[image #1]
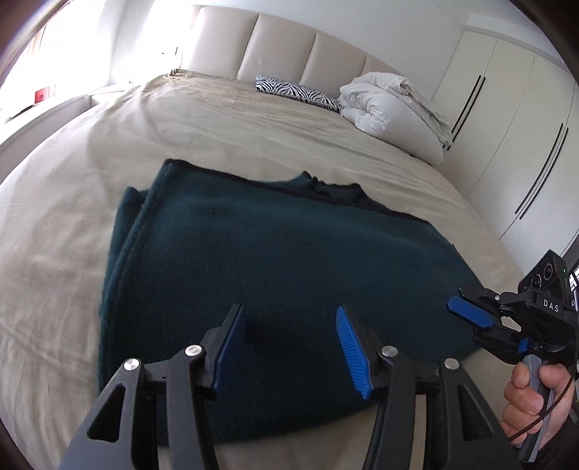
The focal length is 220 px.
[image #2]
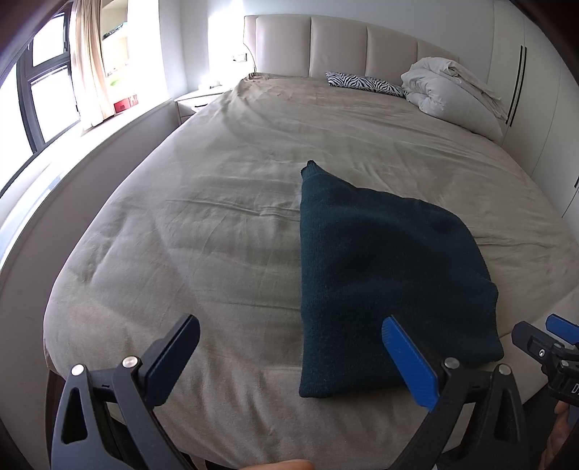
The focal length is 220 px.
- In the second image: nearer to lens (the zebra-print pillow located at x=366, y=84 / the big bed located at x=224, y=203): The big bed
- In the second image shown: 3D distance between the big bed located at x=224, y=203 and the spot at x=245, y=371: 231 millimeters
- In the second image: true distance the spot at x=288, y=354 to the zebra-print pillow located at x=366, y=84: 1715 millimeters
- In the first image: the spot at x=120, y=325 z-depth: 99 millimeters
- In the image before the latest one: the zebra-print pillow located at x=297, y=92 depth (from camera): 1166 millimeters
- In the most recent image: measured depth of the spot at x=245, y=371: 171 millimeters
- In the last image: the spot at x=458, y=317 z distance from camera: 167 millimeters
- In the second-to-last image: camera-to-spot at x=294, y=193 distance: 284 millimeters
